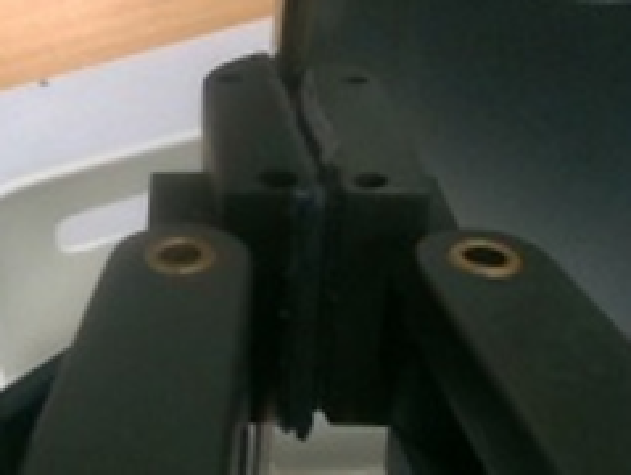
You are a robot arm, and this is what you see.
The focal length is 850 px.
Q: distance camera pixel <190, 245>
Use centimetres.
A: 8.1
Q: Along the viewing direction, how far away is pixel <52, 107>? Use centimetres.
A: 33.6
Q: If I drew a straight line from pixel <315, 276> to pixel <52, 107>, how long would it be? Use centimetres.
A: 27.5
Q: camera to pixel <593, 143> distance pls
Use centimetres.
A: 14.4
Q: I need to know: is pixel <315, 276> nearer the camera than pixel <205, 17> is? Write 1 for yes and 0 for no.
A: 1
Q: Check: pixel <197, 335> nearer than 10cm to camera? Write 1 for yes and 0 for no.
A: 1
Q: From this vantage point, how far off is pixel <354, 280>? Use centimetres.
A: 8.7
